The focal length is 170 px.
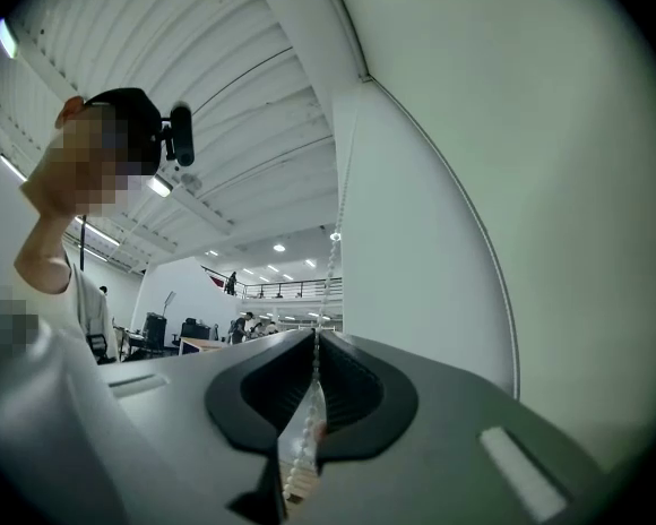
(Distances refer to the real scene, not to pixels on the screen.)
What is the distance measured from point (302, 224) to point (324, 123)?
40.05 inches

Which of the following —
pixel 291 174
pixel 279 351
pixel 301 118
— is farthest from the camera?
pixel 291 174

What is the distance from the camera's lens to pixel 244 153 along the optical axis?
1.219 meters

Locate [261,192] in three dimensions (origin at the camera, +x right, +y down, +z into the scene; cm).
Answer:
(-71.1, -74.5, 167.1)

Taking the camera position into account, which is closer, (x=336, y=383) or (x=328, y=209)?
(x=336, y=383)

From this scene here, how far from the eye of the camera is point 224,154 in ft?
3.940

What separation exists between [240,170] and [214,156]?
0.905 ft

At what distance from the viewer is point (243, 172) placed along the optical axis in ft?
4.607

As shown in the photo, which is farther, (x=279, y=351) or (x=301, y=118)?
(x=301, y=118)

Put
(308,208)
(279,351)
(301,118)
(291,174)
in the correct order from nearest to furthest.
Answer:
(279,351), (301,118), (291,174), (308,208)

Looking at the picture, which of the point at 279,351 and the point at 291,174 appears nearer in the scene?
the point at 279,351

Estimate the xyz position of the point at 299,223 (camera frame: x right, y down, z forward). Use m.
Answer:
(-0.314, -0.425, 1.810)

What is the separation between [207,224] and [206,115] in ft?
4.644

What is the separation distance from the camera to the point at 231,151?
117.9 cm

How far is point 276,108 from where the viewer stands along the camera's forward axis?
897 mm

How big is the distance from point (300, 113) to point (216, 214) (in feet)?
5.437

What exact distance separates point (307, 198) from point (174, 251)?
9.525ft

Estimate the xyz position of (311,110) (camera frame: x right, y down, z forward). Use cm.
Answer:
(-10.7, -105.8, 93.2)

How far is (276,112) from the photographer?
3.046 feet

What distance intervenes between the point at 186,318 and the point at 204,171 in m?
4.157

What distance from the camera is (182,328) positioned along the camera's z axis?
3358mm

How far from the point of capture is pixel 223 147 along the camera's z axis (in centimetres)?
113.8

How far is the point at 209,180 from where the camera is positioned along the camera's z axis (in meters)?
1.444
